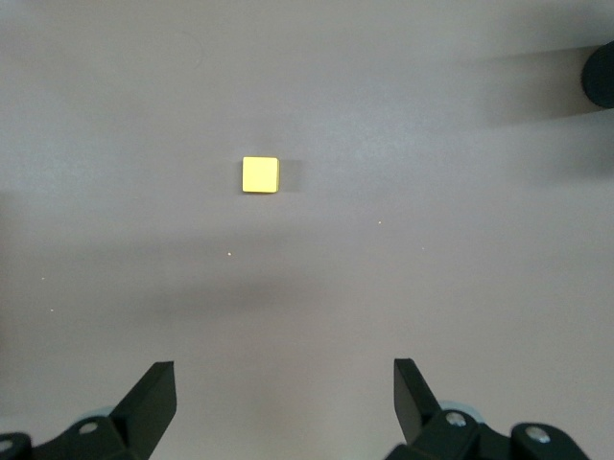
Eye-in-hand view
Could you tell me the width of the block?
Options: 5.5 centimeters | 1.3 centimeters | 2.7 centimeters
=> 5.5 centimeters
